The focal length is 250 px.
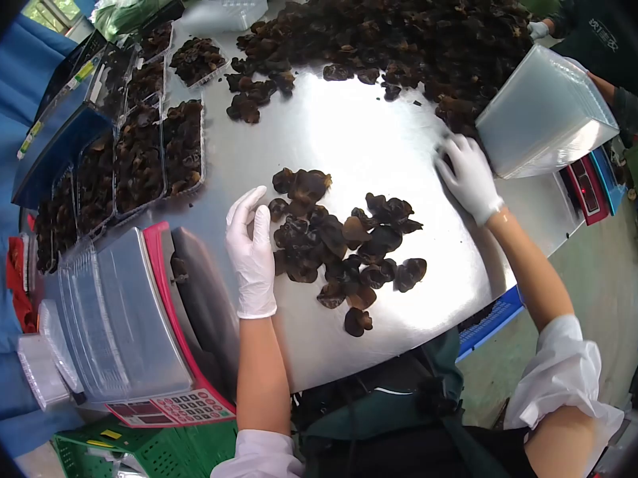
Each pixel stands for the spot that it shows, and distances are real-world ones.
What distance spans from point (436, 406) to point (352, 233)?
0.272 meters

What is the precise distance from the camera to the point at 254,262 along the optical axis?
0.908 ft

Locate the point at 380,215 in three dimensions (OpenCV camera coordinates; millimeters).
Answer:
(85, -32, 333)

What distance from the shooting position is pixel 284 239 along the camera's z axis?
1.064ft

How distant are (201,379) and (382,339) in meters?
0.254

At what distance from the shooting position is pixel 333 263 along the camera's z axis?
1.057 ft

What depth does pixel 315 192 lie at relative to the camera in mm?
339

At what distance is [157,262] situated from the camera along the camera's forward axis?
0.277 m

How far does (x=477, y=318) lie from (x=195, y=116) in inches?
50.85

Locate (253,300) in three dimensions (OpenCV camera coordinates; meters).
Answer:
(-0.079, 0.075, 0.283)

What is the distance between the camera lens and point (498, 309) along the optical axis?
3.056ft

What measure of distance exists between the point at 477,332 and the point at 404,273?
916mm

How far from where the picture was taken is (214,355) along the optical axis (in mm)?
315

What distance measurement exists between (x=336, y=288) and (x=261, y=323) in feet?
0.362

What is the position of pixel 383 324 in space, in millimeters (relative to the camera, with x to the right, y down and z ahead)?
(91, 119, 322)

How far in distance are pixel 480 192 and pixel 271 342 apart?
35.6 centimetres

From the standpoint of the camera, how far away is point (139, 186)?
313 millimetres

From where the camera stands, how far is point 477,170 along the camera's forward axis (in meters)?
0.297
